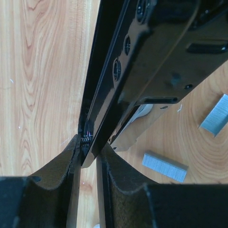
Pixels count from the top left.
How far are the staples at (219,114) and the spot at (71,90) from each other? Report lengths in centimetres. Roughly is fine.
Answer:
around 14 centimeters
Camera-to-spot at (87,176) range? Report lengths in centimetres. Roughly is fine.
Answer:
around 23 centimeters
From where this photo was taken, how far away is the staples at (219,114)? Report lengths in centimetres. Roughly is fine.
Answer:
around 15 centimeters
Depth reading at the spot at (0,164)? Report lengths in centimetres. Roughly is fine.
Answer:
around 32 centimeters
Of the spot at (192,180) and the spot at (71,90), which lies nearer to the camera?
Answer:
the spot at (192,180)
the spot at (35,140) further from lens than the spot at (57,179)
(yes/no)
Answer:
yes
